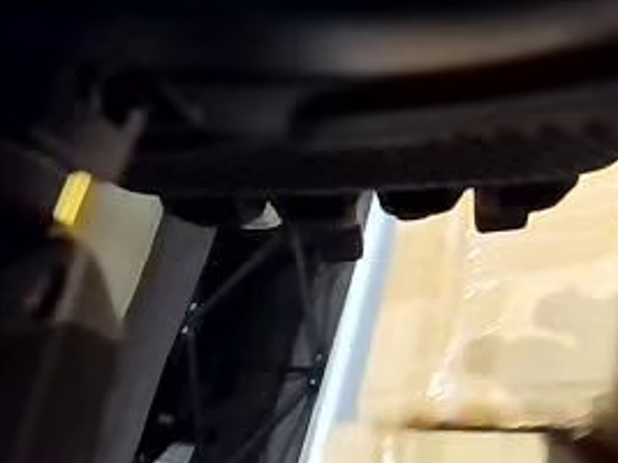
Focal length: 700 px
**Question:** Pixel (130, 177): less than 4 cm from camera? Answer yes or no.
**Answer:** No

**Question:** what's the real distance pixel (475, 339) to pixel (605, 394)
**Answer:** 6.0 cm

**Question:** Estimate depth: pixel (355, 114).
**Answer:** 6.3 cm

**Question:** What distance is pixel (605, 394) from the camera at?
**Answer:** 20.6 cm

